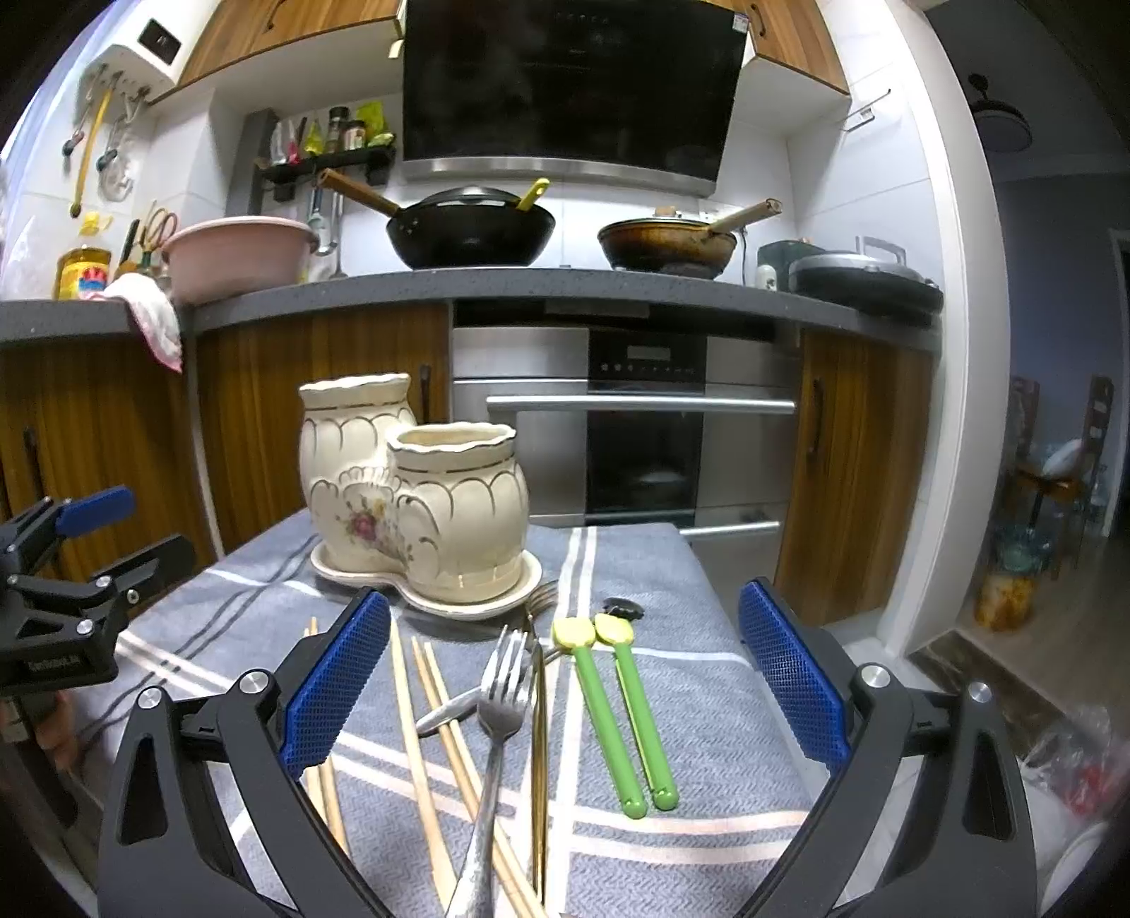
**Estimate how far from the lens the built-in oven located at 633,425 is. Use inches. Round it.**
26 inches

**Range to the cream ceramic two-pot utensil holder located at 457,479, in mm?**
232 millimetres

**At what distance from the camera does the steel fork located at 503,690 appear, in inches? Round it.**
8 inches

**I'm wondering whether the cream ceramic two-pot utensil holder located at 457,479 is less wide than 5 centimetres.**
No

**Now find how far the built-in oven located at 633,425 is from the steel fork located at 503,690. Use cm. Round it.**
51 centimetres

